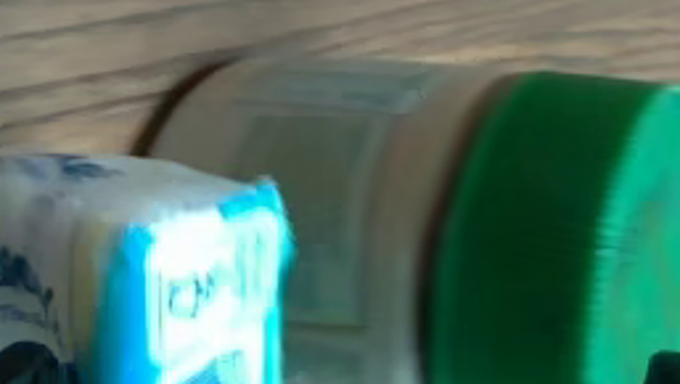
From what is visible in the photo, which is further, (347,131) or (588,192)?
(347,131)

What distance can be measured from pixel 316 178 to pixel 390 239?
17mm

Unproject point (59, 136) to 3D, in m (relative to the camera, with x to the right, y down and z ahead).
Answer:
(-0.046, -0.009, 0.140)

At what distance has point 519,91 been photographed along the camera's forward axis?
127mm

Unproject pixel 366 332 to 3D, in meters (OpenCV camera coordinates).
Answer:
(0.004, 0.019, 0.123)

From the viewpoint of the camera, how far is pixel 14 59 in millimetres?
131

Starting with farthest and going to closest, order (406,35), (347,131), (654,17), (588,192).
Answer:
(654,17) > (406,35) > (347,131) > (588,192)

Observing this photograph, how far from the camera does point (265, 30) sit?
18.0 centimetres

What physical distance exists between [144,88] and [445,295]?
0.070 metres

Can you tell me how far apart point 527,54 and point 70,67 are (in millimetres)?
197

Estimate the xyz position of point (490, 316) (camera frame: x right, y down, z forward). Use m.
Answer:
(0.019, 0.016, 0.113)

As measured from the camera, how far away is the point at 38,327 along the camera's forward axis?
0.331 feet

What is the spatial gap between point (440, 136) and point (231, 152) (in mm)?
36

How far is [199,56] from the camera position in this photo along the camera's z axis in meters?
0.164

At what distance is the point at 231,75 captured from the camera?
157mm

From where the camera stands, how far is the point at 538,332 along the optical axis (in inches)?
4.31

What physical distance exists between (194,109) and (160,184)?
0.047 metres

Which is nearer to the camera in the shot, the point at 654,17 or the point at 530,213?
the point at 530,213

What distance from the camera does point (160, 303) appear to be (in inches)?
3.68

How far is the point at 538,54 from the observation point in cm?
30.7

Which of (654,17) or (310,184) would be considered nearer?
(310,184)

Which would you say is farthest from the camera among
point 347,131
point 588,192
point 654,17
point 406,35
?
point 654,17
